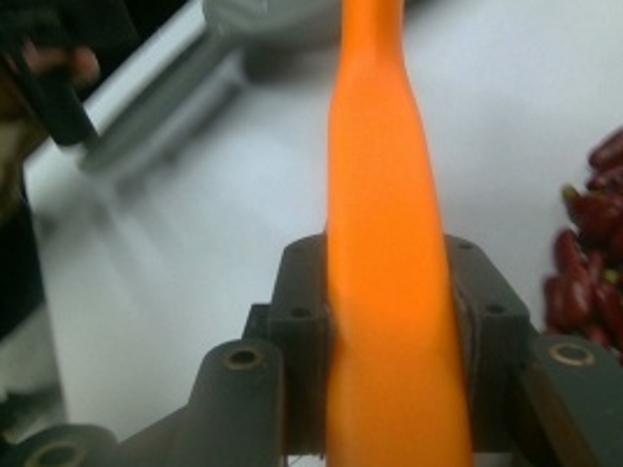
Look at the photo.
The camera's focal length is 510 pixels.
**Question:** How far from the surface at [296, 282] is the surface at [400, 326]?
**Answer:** 2.0 centimetres

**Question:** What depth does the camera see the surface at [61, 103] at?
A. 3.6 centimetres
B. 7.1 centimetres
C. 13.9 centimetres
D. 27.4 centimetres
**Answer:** D.

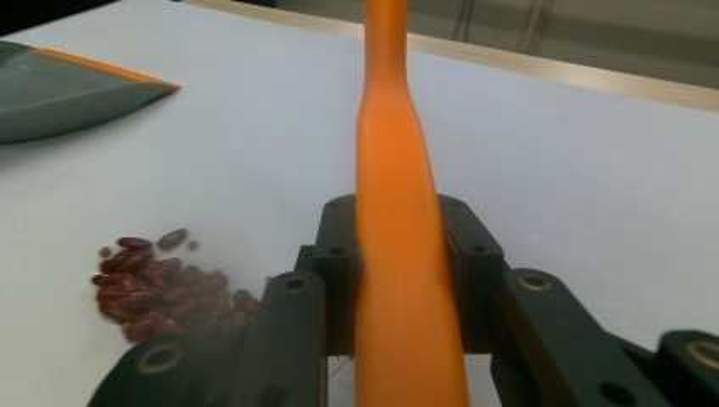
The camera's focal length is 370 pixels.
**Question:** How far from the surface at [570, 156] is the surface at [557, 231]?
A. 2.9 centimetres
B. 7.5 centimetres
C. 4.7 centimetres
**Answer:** B.

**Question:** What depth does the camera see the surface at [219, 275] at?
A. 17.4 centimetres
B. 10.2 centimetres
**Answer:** A.

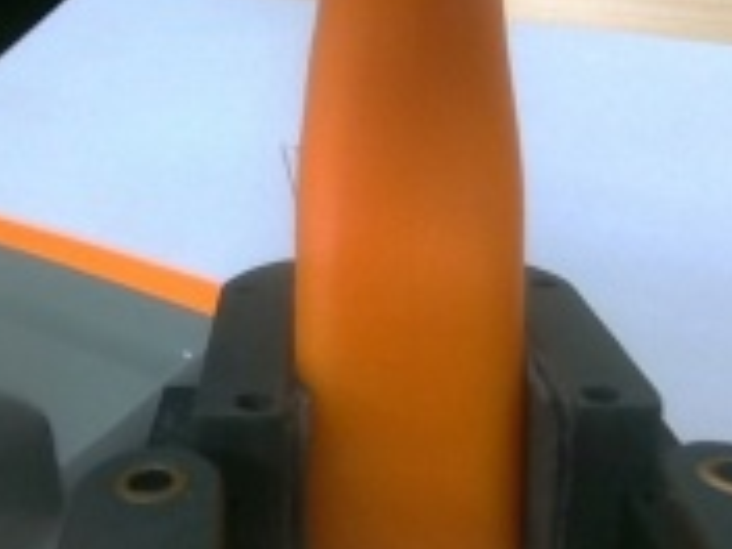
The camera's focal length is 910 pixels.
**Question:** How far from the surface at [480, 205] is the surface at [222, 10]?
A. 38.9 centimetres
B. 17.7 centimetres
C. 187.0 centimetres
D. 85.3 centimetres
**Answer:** A.

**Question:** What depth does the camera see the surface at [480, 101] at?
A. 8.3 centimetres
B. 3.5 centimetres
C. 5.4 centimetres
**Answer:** A.

